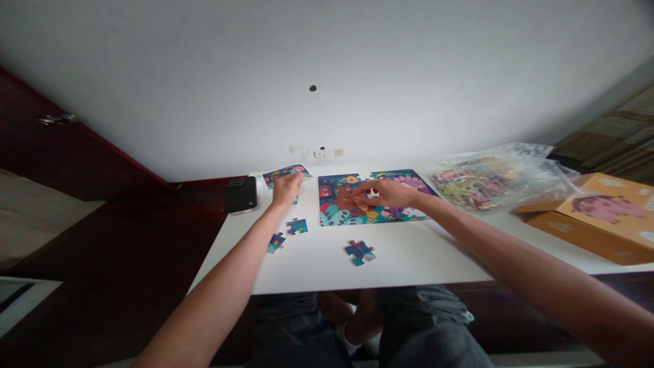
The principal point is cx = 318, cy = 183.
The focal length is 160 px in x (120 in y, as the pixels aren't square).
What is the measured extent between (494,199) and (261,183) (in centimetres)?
61.9

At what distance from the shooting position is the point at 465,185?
15.62 inches

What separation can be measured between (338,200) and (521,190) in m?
0.39

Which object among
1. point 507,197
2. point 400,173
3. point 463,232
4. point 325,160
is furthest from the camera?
point 325,160

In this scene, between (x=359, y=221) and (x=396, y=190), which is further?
(x=359, y=221)

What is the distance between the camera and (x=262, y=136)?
1417mm

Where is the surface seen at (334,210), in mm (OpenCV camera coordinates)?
(42, 91, 406)

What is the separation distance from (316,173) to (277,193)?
3.932ft

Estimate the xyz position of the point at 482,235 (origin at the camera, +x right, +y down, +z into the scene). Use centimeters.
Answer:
(26.7, 11.2, 25.7)

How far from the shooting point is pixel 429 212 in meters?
0.30

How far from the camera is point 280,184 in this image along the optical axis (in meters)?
0.37

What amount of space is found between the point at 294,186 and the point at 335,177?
191mm

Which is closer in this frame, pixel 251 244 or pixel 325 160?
pixel 251 244

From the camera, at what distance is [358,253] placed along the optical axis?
1.021ft

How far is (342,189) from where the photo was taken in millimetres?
465

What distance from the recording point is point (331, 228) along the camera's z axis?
36.2cm

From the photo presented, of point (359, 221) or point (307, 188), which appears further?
point (307, 188)

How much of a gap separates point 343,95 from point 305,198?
117.8 centimetres

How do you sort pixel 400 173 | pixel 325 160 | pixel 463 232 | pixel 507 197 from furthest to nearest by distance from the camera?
pixel 325 160 > pixel 400 173 > pixel 507 197 > pixel 463 232

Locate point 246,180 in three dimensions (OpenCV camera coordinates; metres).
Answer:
(-0.227, -0.013, 0.500)

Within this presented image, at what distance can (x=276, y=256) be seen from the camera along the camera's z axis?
324 millimetres

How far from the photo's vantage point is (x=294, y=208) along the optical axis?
0.43 meters

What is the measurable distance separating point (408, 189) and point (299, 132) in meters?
1.19
